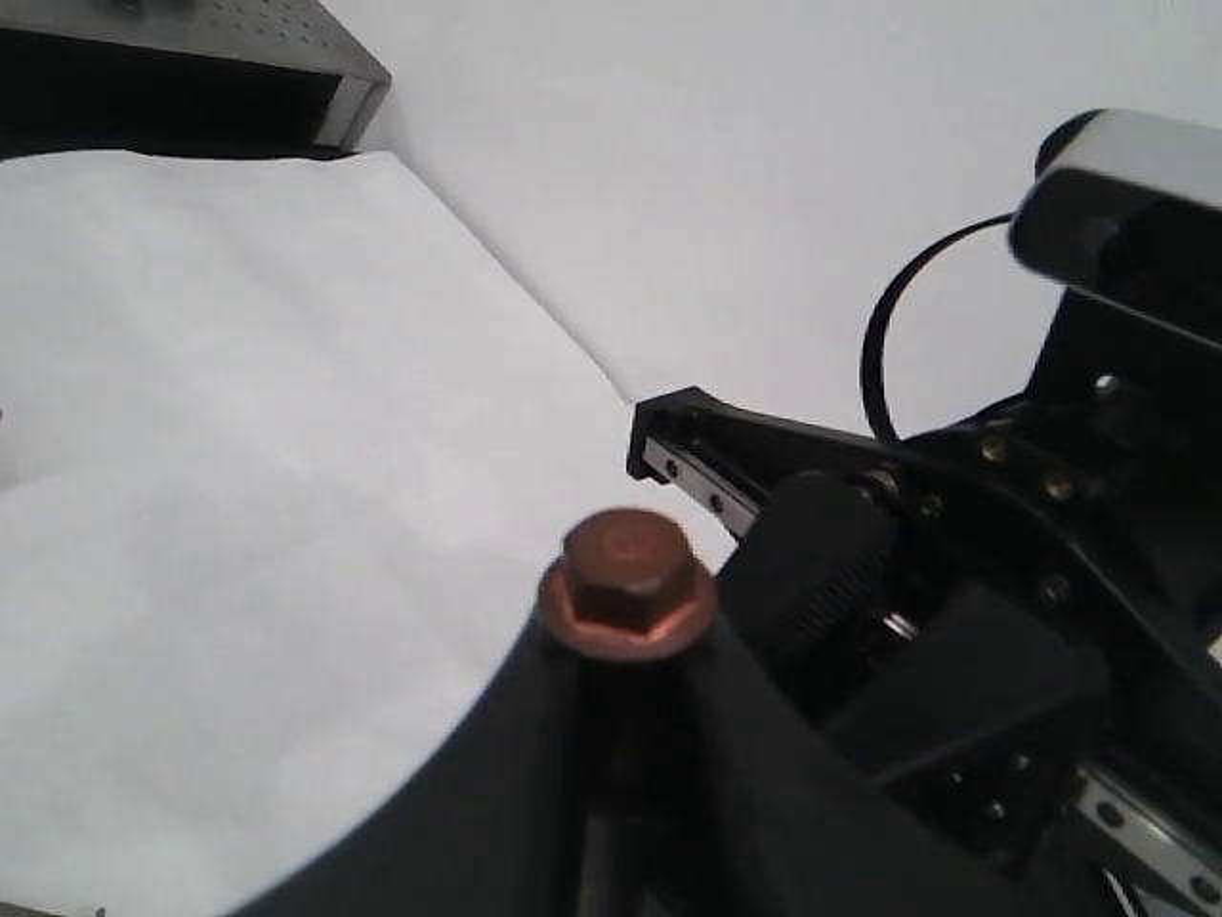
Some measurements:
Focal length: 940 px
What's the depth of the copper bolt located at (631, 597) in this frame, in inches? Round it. 4 in
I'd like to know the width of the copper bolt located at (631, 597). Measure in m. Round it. 0.02 m
